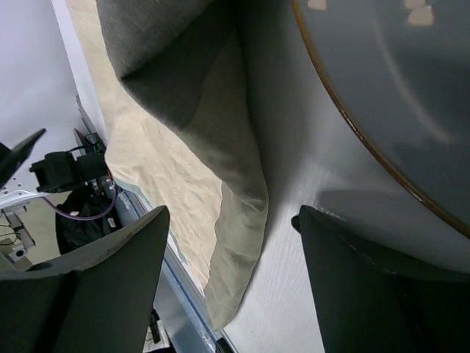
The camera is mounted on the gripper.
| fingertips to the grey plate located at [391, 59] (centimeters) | 9.7 |
